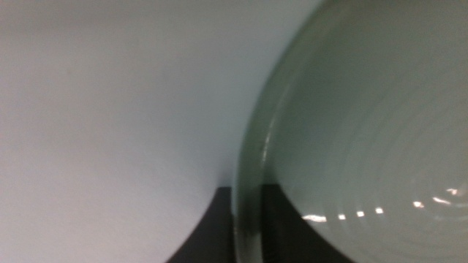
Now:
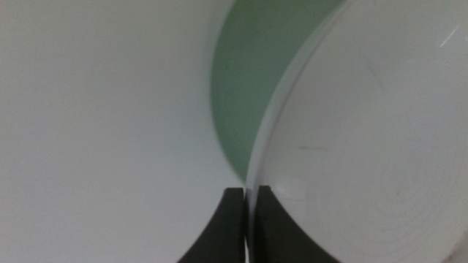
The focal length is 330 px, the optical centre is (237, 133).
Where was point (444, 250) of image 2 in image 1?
out of view
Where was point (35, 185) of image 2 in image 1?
out of view
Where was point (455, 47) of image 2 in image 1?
out of view
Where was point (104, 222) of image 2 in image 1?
out of view
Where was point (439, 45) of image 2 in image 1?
out of view
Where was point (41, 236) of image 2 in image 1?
out of view
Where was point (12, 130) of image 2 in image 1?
out of view
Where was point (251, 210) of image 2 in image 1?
on the gripper
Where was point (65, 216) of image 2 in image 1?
out of view
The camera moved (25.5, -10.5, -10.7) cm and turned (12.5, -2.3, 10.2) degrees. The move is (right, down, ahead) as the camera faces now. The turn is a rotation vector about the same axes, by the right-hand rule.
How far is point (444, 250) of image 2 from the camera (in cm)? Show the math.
Same point in image 1: out of view, so can't triangulate
Depth ~ 18.3 cm
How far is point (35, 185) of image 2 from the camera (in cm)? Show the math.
Same point in image 1: out of view, so can't triangulate
Depth ~ 20.8 cm
